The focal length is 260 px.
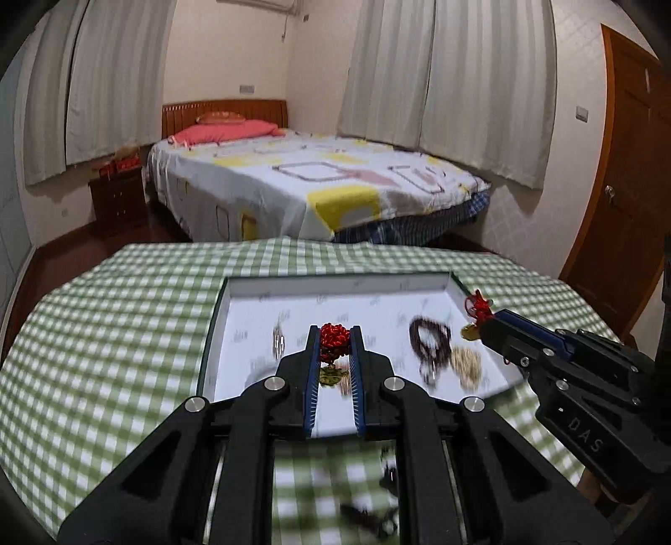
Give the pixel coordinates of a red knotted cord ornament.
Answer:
(333,341)

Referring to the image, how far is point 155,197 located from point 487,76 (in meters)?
2.71

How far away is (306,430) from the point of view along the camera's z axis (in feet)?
0.21

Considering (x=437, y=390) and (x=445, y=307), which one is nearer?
(x=437, y=390)

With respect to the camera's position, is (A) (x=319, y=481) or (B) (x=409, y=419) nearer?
(B) (x=409, y=419)

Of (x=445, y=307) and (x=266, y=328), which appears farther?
(x=445, y=307)

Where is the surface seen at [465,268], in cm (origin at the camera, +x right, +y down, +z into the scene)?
(27.6, -0.5, 50.3)

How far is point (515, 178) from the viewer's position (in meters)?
1.23

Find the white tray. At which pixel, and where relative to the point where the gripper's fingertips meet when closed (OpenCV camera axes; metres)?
(335, 289), offset (0.000, -0.010, 0.221)

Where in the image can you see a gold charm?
[331, 377]

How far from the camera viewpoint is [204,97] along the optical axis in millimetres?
1796

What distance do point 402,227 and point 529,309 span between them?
492 mm

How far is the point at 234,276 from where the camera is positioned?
1.047ft

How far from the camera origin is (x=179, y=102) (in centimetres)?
162.4

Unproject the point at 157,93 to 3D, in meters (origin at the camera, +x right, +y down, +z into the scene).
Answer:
(-1.459, -1.448, 1.337)

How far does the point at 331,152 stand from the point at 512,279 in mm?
985

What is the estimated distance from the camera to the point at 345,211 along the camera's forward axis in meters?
0.57

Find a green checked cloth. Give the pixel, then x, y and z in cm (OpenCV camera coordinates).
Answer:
(125,319), at (-28.9, 6.6, 26.3)

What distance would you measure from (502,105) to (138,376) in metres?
1.88

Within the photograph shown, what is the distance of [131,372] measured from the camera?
0.20 m

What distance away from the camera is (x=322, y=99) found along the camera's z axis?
211.7 centimetres
